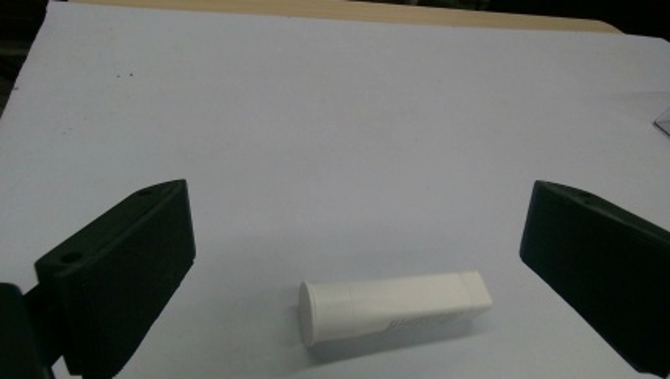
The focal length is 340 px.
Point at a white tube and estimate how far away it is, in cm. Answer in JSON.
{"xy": [350, 310], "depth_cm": 14.4}
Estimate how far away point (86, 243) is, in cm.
6.1
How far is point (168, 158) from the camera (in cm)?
20.6
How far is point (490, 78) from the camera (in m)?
0.346
